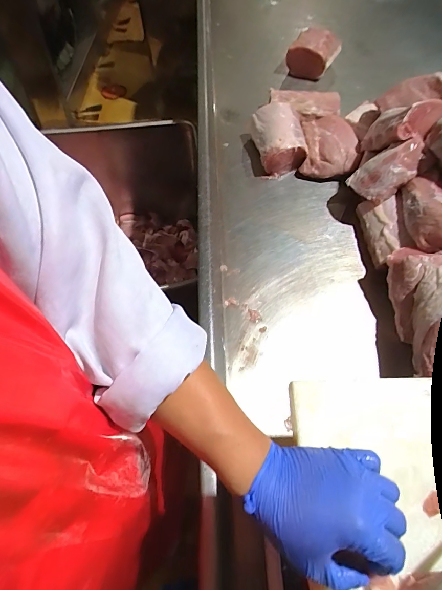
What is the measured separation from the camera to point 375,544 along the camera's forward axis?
249 mm

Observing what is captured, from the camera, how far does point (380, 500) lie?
277 mm

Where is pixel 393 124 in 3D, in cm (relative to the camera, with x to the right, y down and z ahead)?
(35.9, -35.3, 71.1)

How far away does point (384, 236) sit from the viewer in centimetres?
67.0

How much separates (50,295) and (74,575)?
192 mm

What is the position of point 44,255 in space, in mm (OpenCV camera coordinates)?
(-118, -26, 230)

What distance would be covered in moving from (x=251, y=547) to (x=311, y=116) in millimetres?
976

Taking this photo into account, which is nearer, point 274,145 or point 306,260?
point 306,260

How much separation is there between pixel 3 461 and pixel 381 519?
0.268 meters

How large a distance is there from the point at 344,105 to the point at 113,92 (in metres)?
1.961

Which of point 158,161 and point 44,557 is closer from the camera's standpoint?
point 44,557

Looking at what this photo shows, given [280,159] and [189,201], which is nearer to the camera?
[280,159]

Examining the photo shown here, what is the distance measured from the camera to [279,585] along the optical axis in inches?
15.70

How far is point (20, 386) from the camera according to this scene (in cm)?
19.9

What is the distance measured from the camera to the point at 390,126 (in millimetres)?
718

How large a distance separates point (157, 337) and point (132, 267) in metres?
0.064

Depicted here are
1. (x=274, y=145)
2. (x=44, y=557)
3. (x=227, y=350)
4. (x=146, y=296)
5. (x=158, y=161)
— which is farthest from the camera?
(x=158, y=161)

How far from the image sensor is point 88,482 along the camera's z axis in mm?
256

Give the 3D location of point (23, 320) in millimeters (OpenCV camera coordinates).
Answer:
(-115, 15, 200)

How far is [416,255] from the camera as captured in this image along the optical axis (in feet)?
1.942

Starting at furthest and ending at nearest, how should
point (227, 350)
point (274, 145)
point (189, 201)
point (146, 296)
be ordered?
point (189, 201)
point (274, 145)
point (227, 350)
point (146, 296)

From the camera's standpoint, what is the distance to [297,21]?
1449 millimetres

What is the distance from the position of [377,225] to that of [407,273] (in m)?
0.153
